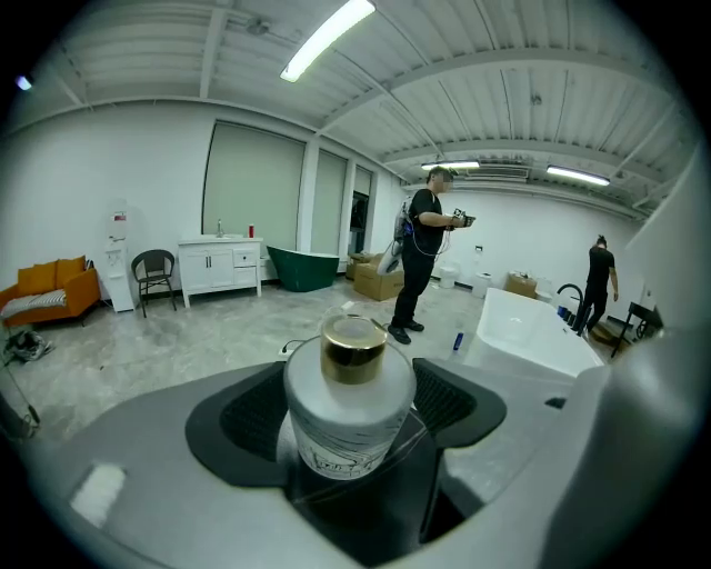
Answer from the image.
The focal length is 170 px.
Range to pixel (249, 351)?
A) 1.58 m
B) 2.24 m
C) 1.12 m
C
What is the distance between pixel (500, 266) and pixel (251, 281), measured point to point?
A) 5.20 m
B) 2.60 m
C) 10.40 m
A
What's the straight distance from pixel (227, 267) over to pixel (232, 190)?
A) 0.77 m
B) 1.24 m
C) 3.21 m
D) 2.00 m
B
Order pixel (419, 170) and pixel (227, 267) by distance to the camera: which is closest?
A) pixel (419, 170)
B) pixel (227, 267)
B
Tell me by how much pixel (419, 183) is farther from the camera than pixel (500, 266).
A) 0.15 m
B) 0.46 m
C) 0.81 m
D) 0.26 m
C
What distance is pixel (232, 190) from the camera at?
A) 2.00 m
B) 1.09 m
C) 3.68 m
A
